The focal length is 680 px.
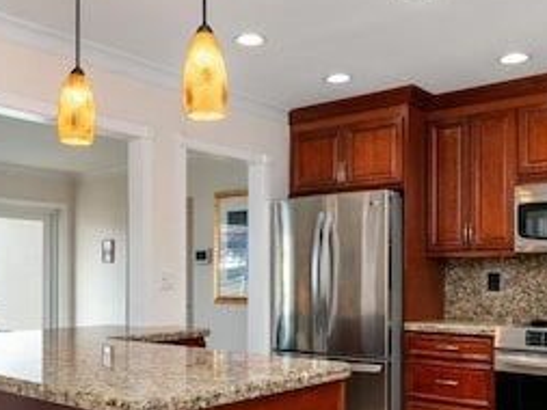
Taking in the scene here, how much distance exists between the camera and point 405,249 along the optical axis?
164 inches

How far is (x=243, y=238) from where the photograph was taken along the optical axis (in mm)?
6010

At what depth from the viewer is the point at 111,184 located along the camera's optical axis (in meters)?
7.20

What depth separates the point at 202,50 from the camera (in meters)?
2.12

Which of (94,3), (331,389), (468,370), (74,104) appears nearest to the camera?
(331,389)

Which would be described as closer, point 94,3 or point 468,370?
point 94,3

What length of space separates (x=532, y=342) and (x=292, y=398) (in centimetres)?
214

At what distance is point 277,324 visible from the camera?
4.49m

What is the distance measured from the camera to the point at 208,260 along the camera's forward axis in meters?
6.20

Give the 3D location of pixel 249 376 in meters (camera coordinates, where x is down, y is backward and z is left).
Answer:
(0.47, -1.81, 0.06)

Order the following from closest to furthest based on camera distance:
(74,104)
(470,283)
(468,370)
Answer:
(74,104), (468,370), (470,283)

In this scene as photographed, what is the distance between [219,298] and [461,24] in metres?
3.53

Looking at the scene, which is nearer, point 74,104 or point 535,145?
point 74,104

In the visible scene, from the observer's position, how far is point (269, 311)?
4.54 m

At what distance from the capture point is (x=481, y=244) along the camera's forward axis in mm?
4148

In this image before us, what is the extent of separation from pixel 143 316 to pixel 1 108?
125 centimetres

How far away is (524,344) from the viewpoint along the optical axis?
361cm

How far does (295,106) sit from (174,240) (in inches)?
55.4

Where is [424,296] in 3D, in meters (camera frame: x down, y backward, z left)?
(0.60, -4.34, -0.98)

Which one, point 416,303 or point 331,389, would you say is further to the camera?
point 416,303

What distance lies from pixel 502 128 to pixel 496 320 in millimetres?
1211

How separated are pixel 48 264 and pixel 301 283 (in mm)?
3977

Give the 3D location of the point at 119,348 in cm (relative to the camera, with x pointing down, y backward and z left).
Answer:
(54, -247, 57)
